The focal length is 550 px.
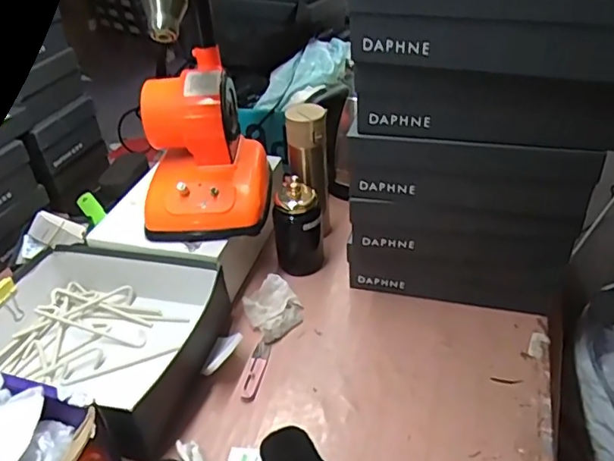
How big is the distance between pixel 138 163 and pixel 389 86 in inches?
26.85

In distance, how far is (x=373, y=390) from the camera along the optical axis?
737mm

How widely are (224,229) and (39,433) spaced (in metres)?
0.36

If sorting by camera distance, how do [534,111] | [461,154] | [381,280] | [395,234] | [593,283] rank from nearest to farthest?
[534,111] < [461,154] < [395,234] < [381,280] < [593,283]

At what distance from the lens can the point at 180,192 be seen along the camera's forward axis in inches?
31.95

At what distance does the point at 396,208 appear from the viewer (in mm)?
738

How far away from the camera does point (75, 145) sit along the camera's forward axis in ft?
3.54

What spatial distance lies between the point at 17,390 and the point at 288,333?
0.36m

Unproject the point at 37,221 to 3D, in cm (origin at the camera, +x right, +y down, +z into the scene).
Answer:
(-45.8, -1.6, 94.3)

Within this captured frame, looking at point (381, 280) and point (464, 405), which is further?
point (381, 280)

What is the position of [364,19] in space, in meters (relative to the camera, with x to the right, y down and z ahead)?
(0.061, -0.220, 0.579)

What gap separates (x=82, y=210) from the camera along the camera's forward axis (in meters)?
1.05

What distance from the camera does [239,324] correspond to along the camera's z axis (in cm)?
83.4

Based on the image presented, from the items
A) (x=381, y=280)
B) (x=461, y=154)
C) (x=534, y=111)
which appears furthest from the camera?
(x=381, y=280)

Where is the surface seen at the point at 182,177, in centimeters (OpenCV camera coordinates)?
(-18.6, -8.0, 82.7)

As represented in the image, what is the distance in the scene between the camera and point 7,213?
3.130ft

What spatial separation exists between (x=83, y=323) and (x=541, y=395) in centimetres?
65.4

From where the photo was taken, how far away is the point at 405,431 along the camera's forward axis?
2.218ft

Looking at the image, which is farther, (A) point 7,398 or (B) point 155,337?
(B) point 155,337

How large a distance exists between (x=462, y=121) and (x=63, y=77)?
753mm

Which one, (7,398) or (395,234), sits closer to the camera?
(7,398)

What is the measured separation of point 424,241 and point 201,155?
352 millimetres

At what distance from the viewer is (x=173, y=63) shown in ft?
3.83
